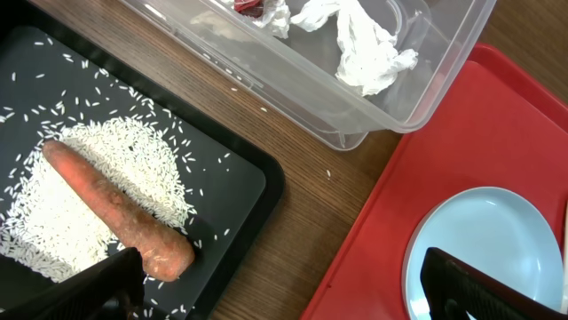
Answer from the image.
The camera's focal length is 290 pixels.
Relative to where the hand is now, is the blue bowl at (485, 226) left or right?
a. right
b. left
a

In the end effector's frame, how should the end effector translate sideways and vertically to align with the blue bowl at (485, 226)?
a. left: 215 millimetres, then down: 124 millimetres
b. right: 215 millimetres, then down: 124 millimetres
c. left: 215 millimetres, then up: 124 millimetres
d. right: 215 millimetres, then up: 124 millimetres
b

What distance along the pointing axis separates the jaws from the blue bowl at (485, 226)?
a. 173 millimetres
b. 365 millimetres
a

